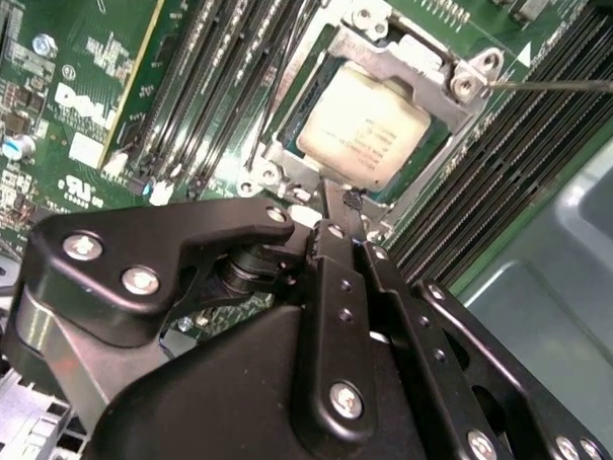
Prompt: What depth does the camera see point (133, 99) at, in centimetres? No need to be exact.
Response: 13 centimetres.

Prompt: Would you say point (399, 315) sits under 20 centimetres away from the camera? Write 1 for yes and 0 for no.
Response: 1

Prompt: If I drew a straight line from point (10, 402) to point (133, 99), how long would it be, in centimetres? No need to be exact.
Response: 18 centimetres.

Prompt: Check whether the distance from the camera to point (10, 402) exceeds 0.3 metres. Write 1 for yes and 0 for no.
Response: 0

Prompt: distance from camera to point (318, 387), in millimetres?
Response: 63 millimetres.

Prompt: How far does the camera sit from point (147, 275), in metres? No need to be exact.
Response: 0.07 metres.

